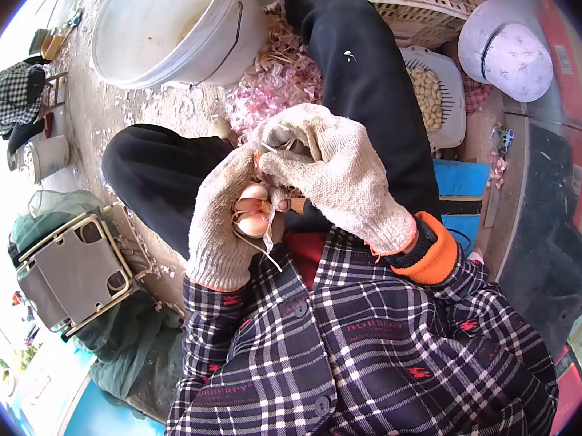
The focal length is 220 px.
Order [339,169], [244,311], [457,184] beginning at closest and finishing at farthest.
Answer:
1. [339,169]
2. [244,311]
3. [457,184]

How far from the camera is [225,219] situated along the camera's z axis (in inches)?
7.45

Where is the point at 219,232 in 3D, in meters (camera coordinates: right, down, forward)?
(-0.062, 0.013, 0.188)

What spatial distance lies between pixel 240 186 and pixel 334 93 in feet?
0.56

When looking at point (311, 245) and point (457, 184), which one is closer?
point (311, 245)

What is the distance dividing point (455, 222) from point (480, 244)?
25.3 centimetres

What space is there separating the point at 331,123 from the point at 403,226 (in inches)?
3.97

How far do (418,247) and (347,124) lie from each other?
122 millimetres

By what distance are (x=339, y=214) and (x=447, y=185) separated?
404 mm

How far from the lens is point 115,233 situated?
3.696 feet

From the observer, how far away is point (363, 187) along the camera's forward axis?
0.510ft

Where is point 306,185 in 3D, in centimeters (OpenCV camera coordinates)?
(1.2, -2.4, 16.3)

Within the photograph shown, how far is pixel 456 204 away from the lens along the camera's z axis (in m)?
0.43

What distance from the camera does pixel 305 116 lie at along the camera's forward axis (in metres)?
0.15

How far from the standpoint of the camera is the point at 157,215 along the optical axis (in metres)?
0.28

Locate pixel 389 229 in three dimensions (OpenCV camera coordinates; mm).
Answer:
(79, 9, 169)

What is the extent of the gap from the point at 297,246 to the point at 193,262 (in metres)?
0.12

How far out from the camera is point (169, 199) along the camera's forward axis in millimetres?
276

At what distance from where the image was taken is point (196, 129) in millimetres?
633

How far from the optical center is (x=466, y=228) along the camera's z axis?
43.9cm

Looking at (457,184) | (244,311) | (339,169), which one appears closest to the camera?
(339,169)
